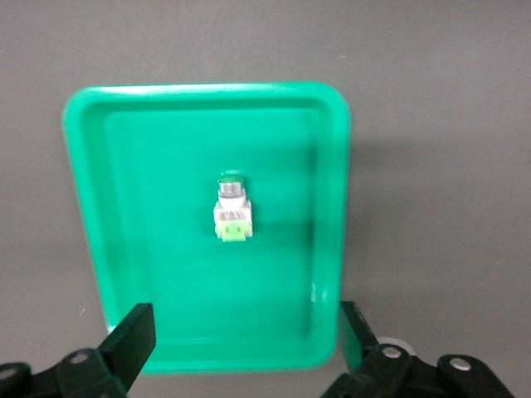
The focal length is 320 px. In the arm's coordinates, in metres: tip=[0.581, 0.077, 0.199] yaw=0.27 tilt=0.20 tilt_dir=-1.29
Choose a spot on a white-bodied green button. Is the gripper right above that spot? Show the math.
White-bodied green button: at (231, 212)
Going straight down, the gripper lands at: (257, 207)
Gap right in the image: about -0.025 m
Gap up in the image: about 0.005 m
Image right, in the arm's axes = (cos(yaw), sin(yaw)) = (cos(0.27), sin(0.27)) = (0.964, 0.267)
Image up, in the arm's axes = (-sin(yaw), cos(yaw)) = (-0.267, 0.964)
Move = gap right * image right + gap up * image up = -0.025 * (0.964, 0.267) + 0.005 * (-0.267, 0.964) = (-0.025, -0.002) m
Target = tip + move = (0.581, 0.077) + (-0.025, -0.002) = (0.556, 0.075) m
Distance to move = sqrt((-0.025)^2 + (-0.002)^2) = 0.025 m
Lined up (within 0.02 m)? 0.025 >= 0.02, so no
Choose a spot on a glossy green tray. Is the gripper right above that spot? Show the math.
Glossy green tray: at (87, 215)
Going straight down, the gripper lands at: (257, 207)
Gap right in the image: about -0.172 m
Gap up in the image: about 0.006 m (measured in the arm's xy plane; from this camera angle, the point appears below the landing spot)
Image right, in the arm's axes = (cos(yaw), sin(yaw)) = (cos(0.27), sin(0.27)) = (0.964, 0.267)
Image up, in the arm's axes = (-sin(yaw), cos(yaw)) = (-0.267, 0.964)
Move = gap right * image right + gap up * image up = -0.172 * (0.964, 0.267) + 0.006 * (-0.267, 0.964) = (-0.167, -0.040) m
Target = tip + move = (0.581, 0.077) + (-0.167, -0.040) = (0.414, 0.037) m
Distance to move = sqrt((-0.167)^2 + (-0.040)^2) = 0.172 m
Lined up (within 0.02 m)? 0.172 >= 0.02, so no
